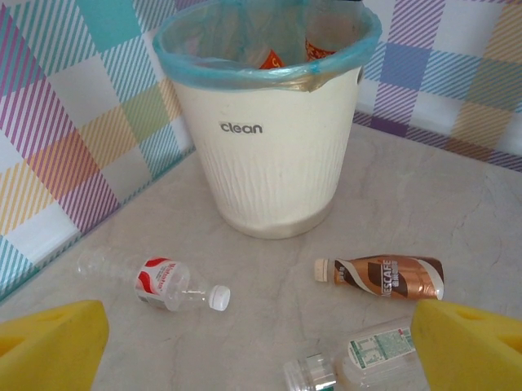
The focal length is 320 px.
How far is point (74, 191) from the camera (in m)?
0.547
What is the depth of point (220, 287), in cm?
43.2
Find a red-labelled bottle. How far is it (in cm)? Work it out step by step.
Pixel: (167, 283)
Edge pixels: (146, 303), (160, 256)
Span in pixels = √((160 − 146)² + (303 − 256)²) = 49 px
Physical span ≈ 6.5 cm
Distance = focal length × physical span / span in pixels = 320 × 6.5 / 49 = 42.4 cm
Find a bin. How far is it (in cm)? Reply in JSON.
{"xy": [269, 155], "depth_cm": 39.1}
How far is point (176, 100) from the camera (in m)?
0.658
